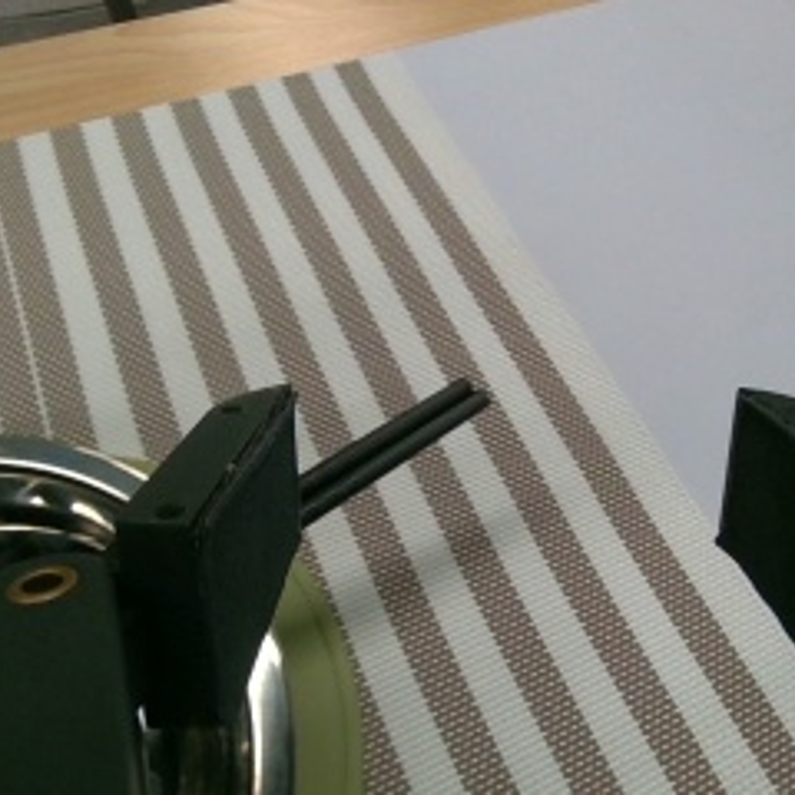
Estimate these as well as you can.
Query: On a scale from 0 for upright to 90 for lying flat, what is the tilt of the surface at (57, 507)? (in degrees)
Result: 28°
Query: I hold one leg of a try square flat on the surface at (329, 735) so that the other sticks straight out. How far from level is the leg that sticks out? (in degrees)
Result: 87°
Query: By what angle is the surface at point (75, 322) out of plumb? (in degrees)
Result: 90°
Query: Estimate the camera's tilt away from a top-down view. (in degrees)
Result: 30°
